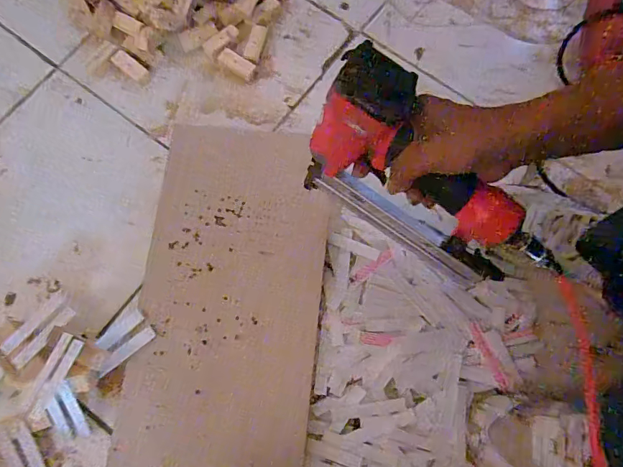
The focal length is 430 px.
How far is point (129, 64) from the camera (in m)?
0.580
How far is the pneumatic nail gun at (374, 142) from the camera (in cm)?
41.2
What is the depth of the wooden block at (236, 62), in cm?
58.9
